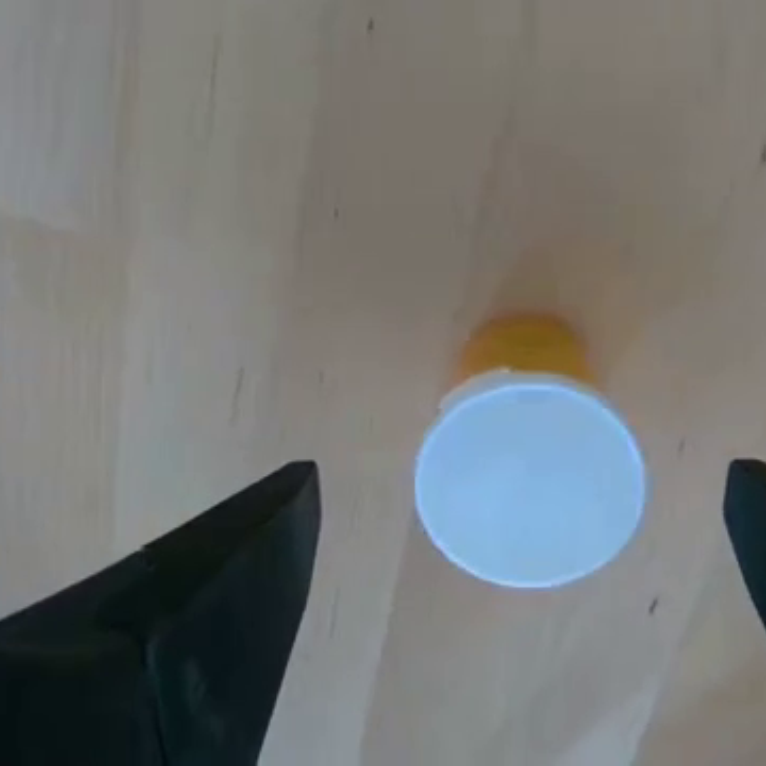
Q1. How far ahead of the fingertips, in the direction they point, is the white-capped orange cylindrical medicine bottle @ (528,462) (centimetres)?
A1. 2

